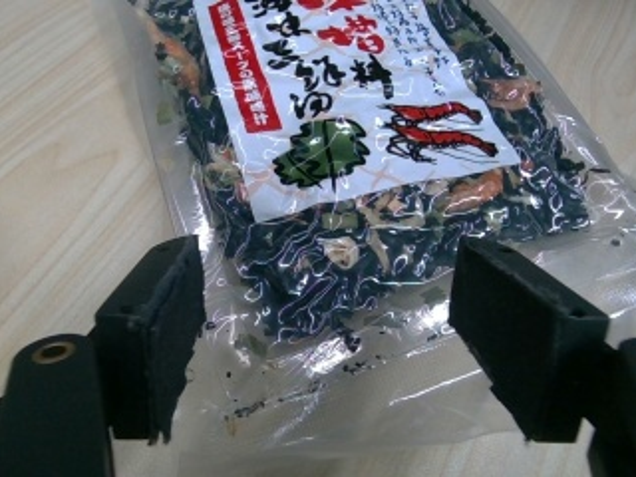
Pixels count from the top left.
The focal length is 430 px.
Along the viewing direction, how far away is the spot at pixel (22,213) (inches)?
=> about 5.9 in
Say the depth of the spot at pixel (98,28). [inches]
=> about 7.6 in
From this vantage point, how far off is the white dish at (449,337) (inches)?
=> I can't answer that: there isn't a white dish in the photo.
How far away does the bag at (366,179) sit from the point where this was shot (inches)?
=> about 5.9 in
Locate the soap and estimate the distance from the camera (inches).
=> I can't tell, because I don't see any soap.
